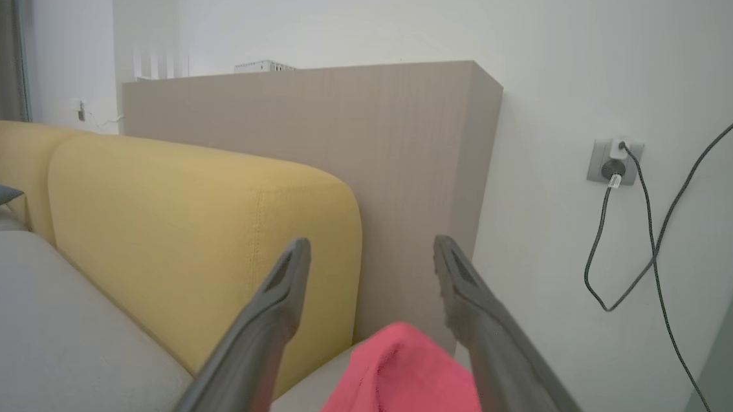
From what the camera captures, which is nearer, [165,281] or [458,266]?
[458,266]

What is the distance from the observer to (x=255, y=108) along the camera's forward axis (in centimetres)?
89.0

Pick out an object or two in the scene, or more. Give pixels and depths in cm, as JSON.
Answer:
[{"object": "wall socket", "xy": [615, 161], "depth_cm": 63.6}, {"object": "beige panel", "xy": [376, 154], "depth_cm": 68.9}, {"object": "yellow backrest", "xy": [201, 231], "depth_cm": 51.5}]

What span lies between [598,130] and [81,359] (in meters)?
1.065

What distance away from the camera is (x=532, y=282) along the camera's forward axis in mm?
773

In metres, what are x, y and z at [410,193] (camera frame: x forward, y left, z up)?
(0.653, -0.091, 0.025)

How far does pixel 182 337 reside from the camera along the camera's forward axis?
1.899ft

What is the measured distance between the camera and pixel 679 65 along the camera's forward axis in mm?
585

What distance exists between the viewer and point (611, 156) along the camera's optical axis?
0.644m

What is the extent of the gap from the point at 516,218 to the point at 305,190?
1.750ft

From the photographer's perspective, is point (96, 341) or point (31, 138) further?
point (31, 138)

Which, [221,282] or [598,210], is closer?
[221,282]

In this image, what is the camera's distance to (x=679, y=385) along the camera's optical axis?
0.620m

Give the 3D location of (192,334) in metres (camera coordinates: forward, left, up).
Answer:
(0.557, 0.314, -0.231)

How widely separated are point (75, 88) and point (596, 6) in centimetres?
229.9

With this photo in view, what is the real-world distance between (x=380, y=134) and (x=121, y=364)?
0.623 metres

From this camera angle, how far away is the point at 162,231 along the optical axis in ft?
1.933

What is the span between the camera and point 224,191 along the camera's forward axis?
522 mm
